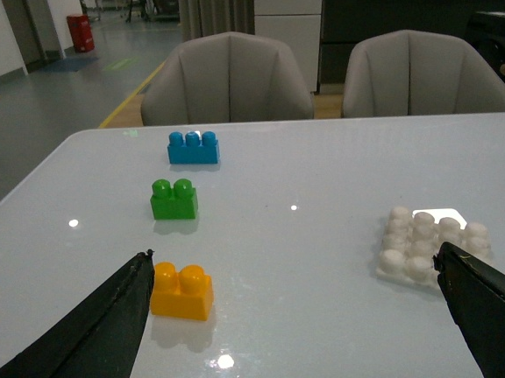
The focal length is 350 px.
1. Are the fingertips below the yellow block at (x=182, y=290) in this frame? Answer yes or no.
No.
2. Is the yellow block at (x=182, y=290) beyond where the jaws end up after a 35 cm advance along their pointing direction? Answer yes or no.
No.
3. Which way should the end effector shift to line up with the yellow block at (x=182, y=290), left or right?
Left.
